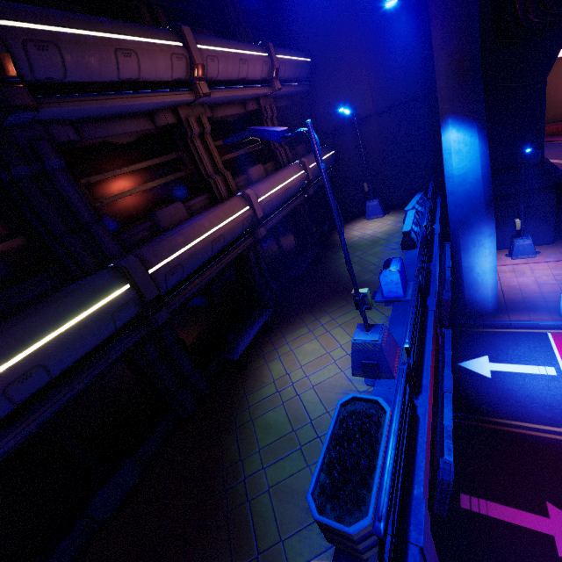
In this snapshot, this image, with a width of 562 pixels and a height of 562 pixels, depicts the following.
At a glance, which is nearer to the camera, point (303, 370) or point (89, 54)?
point (89, 54)

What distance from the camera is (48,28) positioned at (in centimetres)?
517

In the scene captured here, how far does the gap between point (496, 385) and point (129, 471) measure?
12.0 m

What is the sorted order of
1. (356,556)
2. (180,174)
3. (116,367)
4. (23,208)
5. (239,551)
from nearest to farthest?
(356,556), (239,551), (23,208), (116,367), (180,174)

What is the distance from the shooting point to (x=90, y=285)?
5527mm

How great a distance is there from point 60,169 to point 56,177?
0.21 meters

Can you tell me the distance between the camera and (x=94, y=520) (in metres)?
6.04

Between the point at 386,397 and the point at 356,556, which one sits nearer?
the point at 356,556

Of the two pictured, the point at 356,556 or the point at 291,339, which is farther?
the point at 291,339

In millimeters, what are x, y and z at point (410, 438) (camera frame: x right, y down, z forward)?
(2305, 2805, 5000)

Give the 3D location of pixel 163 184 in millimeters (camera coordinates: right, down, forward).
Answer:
(-3491, -2863, 8367)

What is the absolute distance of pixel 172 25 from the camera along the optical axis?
25.0 feet

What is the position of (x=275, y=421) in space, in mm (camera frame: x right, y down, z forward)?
(-139, 3419, 6859)

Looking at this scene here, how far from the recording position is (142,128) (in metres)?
7.78

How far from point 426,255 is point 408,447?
6303mm

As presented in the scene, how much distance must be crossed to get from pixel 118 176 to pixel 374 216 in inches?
534

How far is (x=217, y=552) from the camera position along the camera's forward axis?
4.92 m

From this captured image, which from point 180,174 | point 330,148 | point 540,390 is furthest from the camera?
point 330,148

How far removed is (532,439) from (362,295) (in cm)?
752

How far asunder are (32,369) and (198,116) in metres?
8.18

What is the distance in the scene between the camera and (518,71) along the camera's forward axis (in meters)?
13.1

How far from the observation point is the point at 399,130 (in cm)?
1565

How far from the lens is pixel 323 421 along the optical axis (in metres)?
6.40
